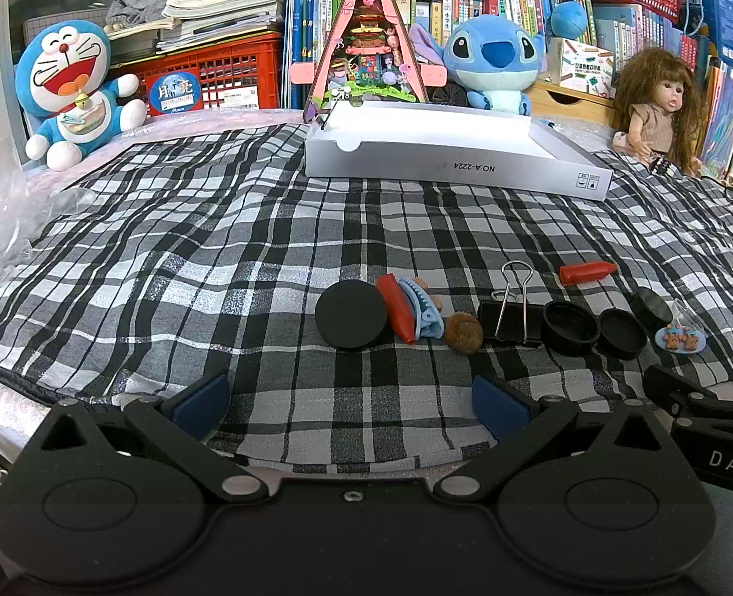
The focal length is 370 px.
Prompt: which of the spot at pixel (484, 421) and the spot at pixel (292, 300) does the camera see from farther away
Reply in plain English.
Response: Farther: the spot at pixel (292, 300)

Prompt: which of the spot at pixel (46, 359) and the spot at pixel (305, 74) does the camera see from farther away
Reply in plain English.
Response: Farther: the spot at pixel (305, 74)

Prompt: which of the spot at pixel (322, 262) and the spot at pixel (282, 318) does the camera see from farther away
Reply in plain English.
Response: Farther: the spot at pixel (322, 262)

Prompt: Between the spot at pixel (282, 318) and the spot at pixel (322, 262), what's the distance (centimetres)? A rough figure will do. Reply in plain English.
Response: It's about 5 centimetres.

Prompt: What's the as-the-crow-flies distance from the spot at pixel (305, 74) to the spot at pixel (292, 300) (centimetres)? A rough figure will do. Reply in plain English.
Response: Roughly 43 centimetres in a straight line.

